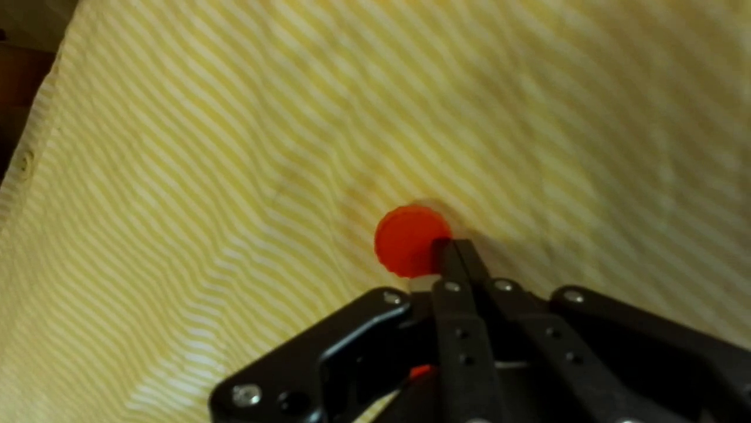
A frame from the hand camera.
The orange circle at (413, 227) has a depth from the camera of 6.6 in.
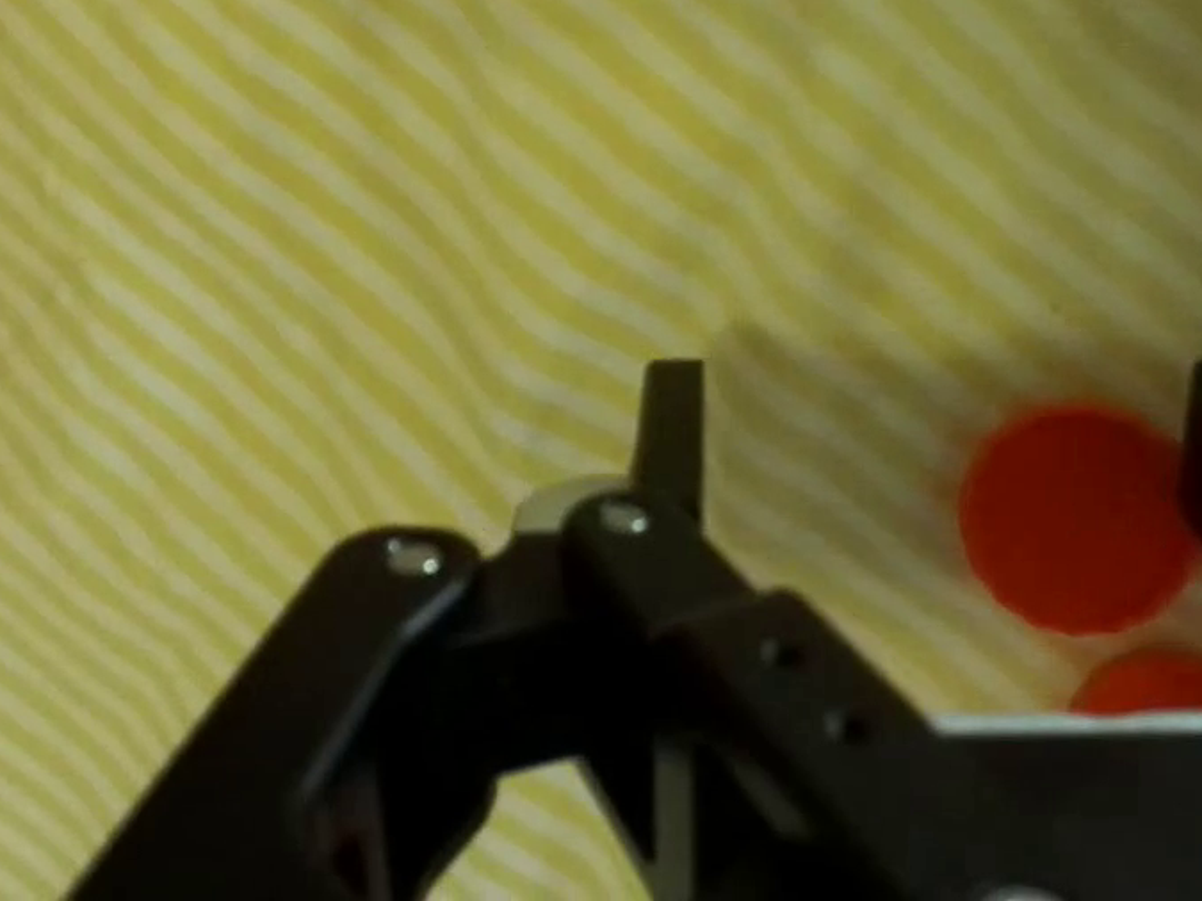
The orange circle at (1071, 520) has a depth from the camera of 6.7 in.
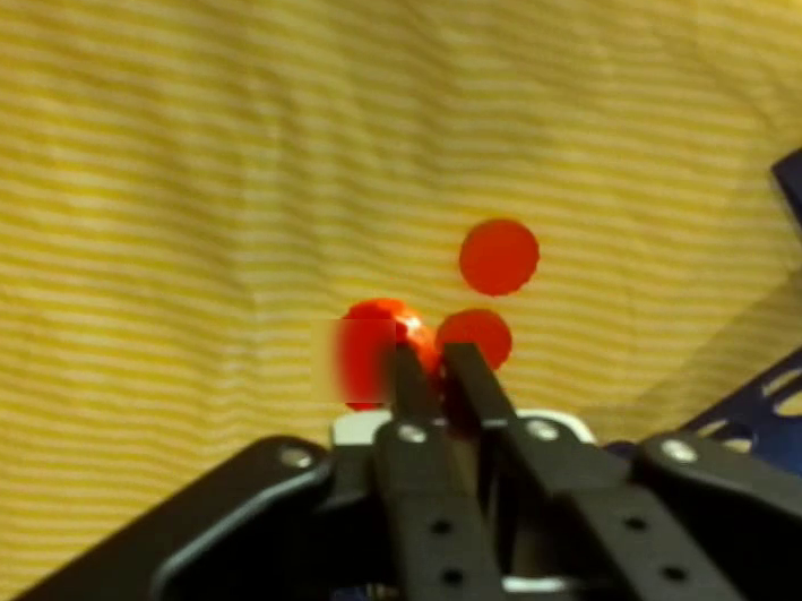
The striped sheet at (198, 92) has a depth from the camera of 11.7 in.
